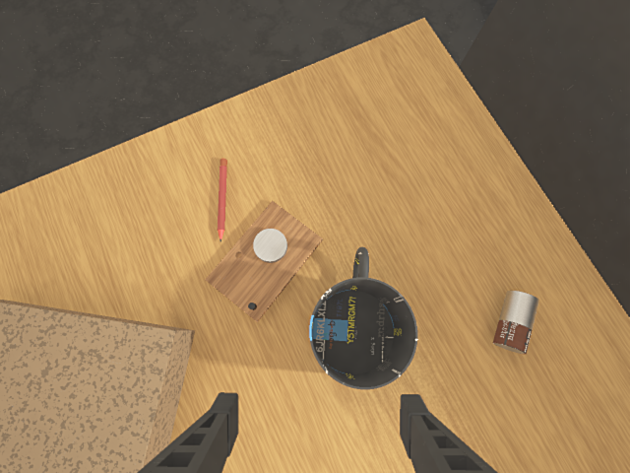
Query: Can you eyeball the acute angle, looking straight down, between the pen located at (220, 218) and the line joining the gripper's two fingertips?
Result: 88 deg
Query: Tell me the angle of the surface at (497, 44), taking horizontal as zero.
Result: 90 deg
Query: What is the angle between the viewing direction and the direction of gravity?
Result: 14 deg
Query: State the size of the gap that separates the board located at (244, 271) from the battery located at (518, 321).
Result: 216 mm
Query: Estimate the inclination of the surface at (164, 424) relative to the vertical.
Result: 0 deg
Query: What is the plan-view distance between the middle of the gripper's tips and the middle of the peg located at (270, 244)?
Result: 134 mm
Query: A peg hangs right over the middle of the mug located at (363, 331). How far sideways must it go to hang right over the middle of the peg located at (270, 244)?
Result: 133 mm
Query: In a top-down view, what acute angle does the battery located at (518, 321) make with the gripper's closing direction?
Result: 68 deg
